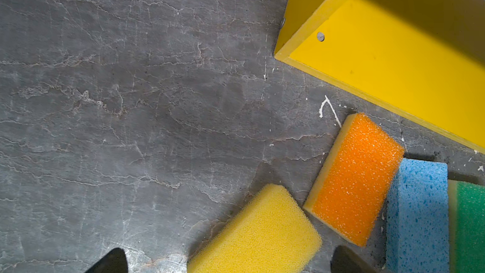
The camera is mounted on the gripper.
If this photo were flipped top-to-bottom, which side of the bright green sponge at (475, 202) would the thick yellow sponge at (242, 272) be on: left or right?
Left.
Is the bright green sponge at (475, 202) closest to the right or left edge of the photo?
Right.
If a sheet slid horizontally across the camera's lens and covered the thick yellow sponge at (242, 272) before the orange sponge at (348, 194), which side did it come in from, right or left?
Left.
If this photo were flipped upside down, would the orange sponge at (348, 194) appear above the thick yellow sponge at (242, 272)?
No.
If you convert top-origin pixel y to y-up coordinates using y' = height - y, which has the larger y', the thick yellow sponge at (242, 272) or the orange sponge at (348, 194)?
The orange sponge.
